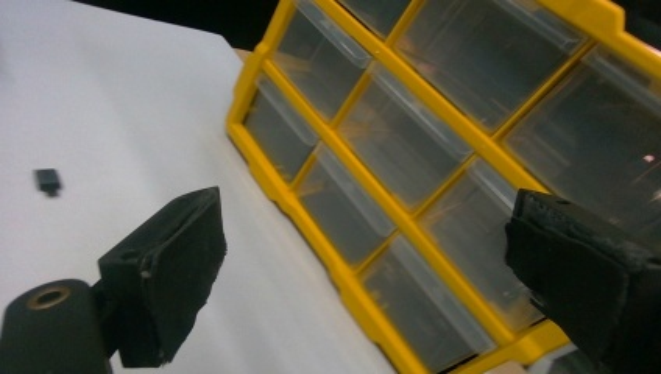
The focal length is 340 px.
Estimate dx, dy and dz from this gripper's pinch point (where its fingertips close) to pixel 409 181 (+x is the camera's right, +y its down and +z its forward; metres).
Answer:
(0.062, -0.011, 0.188)

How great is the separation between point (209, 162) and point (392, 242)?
0.230m

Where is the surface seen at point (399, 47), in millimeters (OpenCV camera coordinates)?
(60, -119, 290)

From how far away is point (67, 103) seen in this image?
35.0 centimetres

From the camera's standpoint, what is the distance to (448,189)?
27.8 cm

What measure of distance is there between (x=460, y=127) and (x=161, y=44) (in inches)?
18.89

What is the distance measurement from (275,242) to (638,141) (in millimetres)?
305

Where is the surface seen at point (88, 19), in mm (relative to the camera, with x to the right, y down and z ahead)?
(-339, -234, 471)

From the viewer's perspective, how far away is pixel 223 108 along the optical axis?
0.488 m

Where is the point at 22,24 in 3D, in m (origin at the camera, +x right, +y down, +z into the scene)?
(-0.361, -0.191, 0.397)

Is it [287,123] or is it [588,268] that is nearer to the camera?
[588,268]

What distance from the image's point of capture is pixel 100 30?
1.532 ft

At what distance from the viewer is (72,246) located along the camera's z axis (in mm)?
257

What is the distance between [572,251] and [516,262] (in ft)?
0.064

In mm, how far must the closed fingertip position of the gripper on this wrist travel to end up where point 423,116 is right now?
187

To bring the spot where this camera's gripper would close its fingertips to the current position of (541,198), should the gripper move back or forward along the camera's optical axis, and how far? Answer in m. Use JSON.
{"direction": "back", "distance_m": 0.028}

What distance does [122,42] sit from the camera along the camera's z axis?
473mm

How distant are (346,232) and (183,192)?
0.568 ft

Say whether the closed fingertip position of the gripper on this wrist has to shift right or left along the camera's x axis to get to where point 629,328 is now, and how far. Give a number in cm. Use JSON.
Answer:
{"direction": "right", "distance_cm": 4.5}

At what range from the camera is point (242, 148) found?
0.422 m

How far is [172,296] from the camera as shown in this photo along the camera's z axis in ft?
0.223

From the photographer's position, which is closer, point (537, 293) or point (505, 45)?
point (537, 293)

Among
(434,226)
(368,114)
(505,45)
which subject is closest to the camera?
(505,45)

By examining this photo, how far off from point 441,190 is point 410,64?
11.0 centimetres

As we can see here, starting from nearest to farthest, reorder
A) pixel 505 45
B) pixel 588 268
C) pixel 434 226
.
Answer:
pixel 588 268
pixel 505 45
pixel 434 226

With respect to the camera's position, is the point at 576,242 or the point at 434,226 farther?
the point at 434,226

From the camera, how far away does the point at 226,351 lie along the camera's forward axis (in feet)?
0.859
